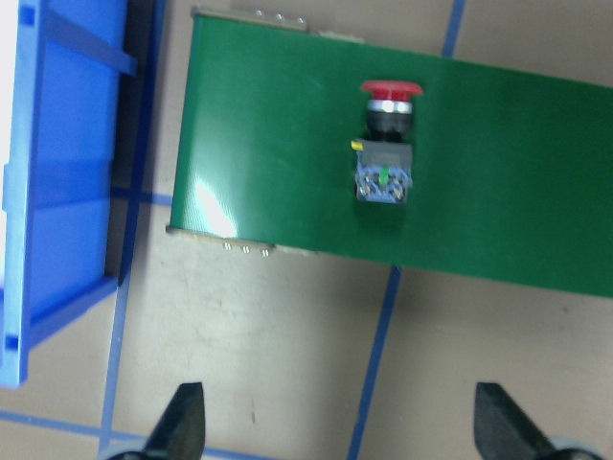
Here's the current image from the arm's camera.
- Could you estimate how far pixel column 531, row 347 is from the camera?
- 41.0 cm from the camera.
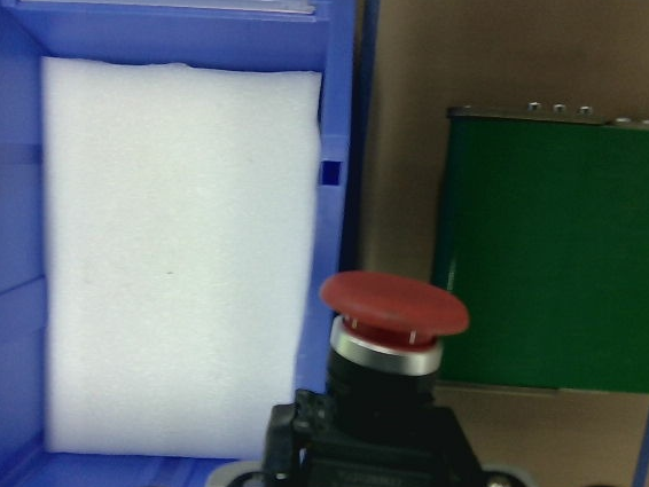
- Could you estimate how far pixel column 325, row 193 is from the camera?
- 22.5 cm from the camera.
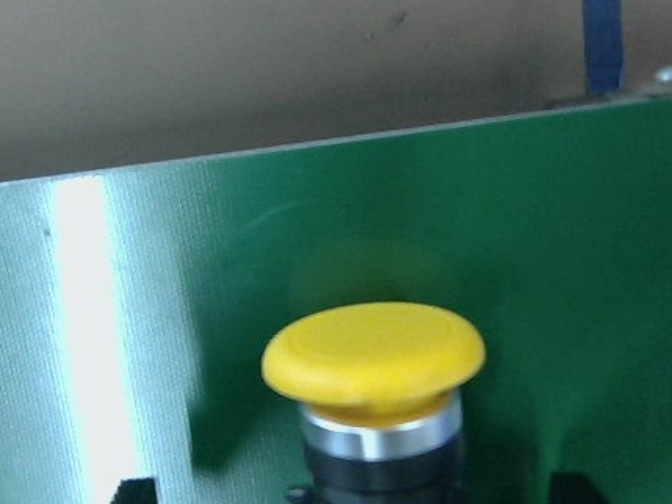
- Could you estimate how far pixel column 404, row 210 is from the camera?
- 14.7 cm from the camera.
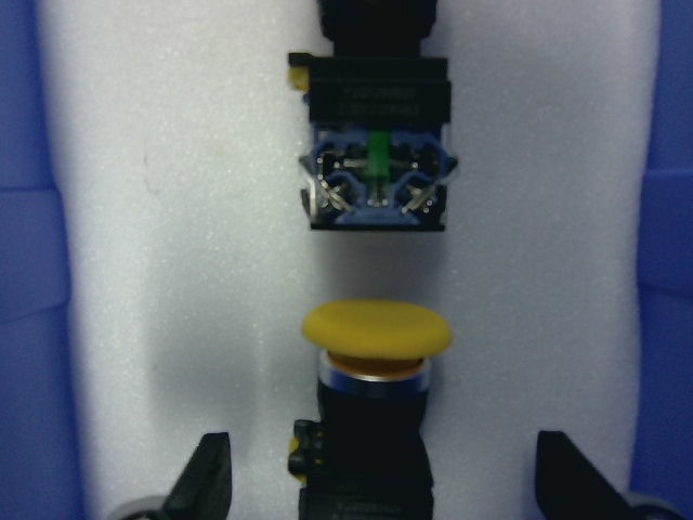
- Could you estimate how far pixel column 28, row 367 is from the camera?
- 13.2 cm from the camera.
